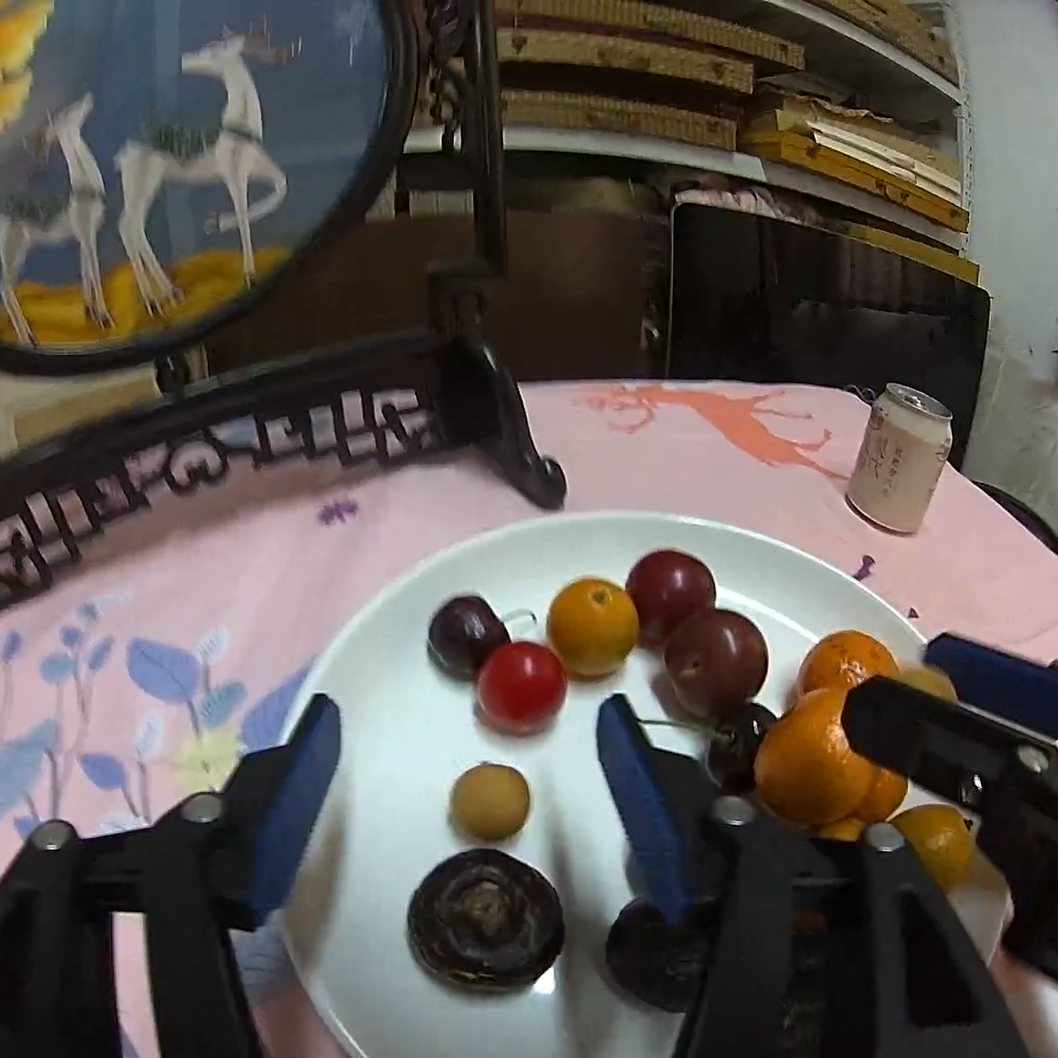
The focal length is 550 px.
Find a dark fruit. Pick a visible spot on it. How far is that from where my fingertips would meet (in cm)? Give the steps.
Where the fingertips would meet: at (464, 705), depth ≈ 13.1 cm
Dark fruit: at (463, 635), depth ≈ 19.2 cm
Ahead = object depth - fingertip depth = 19.2 - 13.1 = 6.1 cm
Right of the fingertips ≈ 0.0 cm
Down from the fingertips ≈ -0.9 cm
Distance = √(ahead² + right² + down²) = √(6.1² + 0.0² + (-0.9)²) = 6.2 cm
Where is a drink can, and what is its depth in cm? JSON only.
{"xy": [907, 442], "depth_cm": 25.3}
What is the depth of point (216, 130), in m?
0.182
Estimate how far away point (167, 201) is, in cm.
19.0
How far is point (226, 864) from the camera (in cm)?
6.7
